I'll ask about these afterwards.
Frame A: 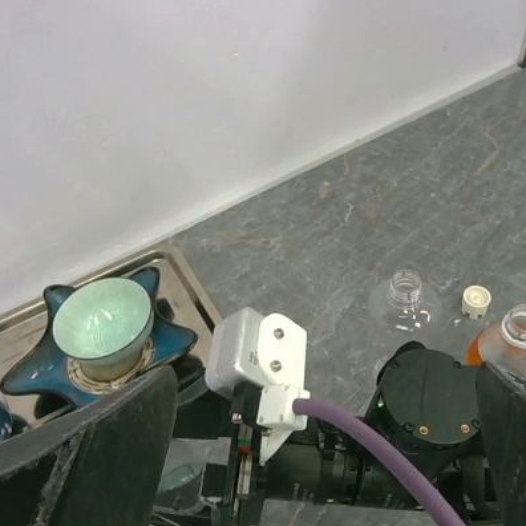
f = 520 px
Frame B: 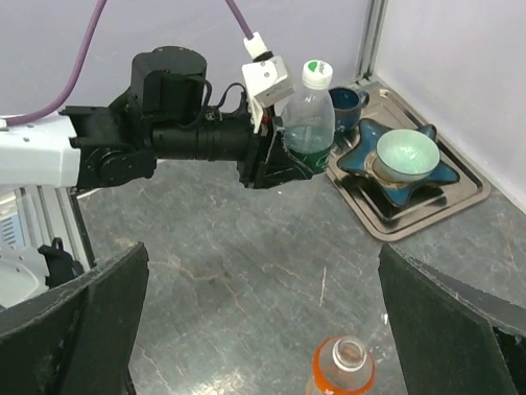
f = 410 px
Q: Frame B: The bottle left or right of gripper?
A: right
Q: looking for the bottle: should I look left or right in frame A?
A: right
